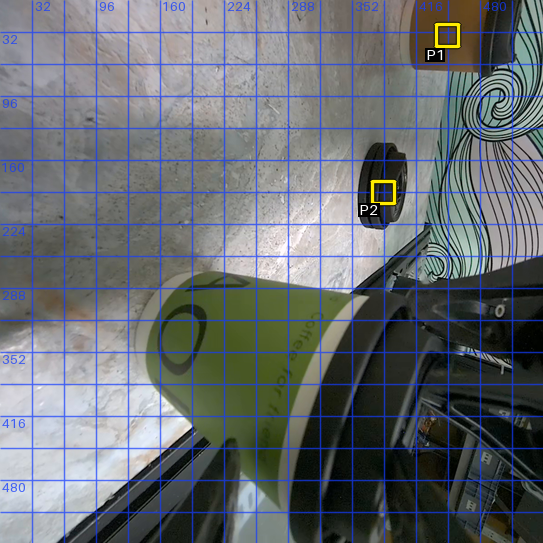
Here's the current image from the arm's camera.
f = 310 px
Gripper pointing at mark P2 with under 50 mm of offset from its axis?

Nope

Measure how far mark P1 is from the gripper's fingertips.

382 mm

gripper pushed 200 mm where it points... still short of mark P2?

Yep

